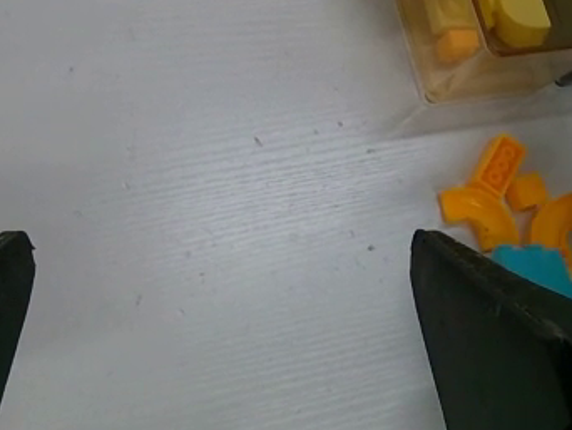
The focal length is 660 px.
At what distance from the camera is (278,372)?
28.9 centimetres

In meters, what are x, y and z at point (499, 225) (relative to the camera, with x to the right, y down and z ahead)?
(0.104, 0.004, 0.328)

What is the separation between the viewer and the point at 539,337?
8.8cm

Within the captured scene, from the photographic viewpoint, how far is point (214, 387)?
28.0 cm

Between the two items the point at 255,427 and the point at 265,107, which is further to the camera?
the point at 265,107

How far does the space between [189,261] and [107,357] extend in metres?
0.053

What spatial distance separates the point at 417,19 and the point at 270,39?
79 mm

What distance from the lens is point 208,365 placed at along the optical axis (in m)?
0.281

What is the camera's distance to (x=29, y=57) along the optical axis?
0.950 feet

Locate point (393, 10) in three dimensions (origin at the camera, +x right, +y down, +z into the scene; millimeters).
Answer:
(58, -110, 350)

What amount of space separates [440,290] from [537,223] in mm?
227

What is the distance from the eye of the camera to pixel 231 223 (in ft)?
0.978

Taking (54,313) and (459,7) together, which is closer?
(54,313)

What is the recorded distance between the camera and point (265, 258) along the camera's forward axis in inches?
11.76

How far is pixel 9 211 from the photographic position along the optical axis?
0.272m

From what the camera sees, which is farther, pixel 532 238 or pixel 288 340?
pixel 532 238
